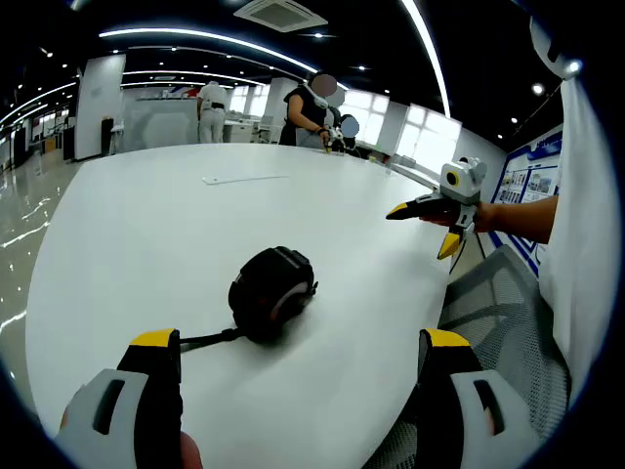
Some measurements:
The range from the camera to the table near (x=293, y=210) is 0.483 meters.
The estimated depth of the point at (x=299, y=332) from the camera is 0.218 meters.
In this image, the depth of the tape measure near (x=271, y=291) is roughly 0.160 meters.
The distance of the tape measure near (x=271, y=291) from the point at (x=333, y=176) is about 0.826 meters.
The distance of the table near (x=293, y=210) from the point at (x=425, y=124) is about 6.064 meters.
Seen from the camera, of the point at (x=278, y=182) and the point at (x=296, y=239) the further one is the point at (x=278, y=182).
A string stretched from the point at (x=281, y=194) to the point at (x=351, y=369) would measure 0.463 meters.
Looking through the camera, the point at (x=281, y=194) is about 0.553 meters away.
